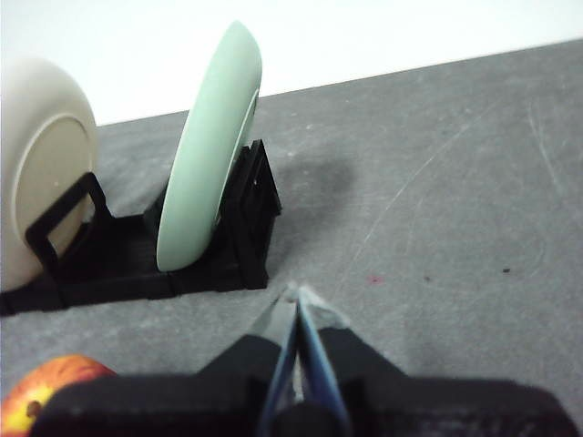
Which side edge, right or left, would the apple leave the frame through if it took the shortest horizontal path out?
Left
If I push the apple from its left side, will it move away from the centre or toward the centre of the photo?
Toward the centre
